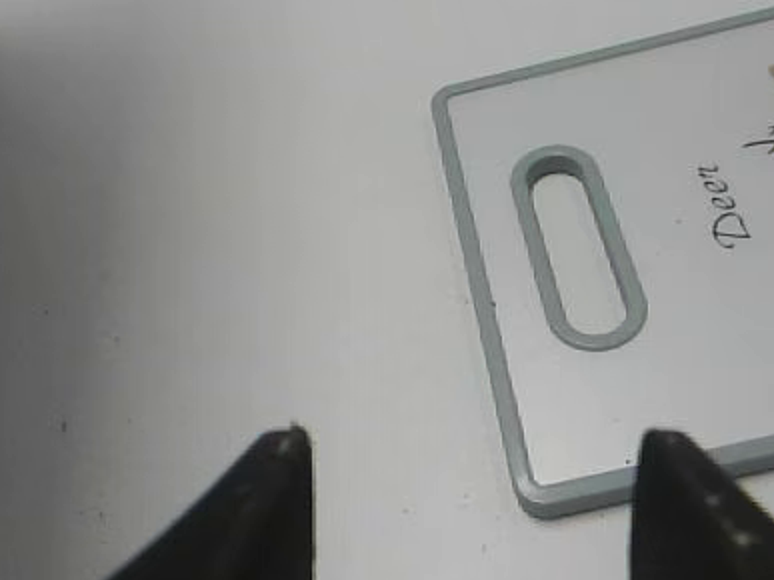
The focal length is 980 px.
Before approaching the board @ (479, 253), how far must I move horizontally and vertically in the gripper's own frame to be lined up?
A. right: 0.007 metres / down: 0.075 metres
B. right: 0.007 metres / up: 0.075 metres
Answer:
A
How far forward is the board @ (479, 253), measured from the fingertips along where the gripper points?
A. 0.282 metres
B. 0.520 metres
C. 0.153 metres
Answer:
A
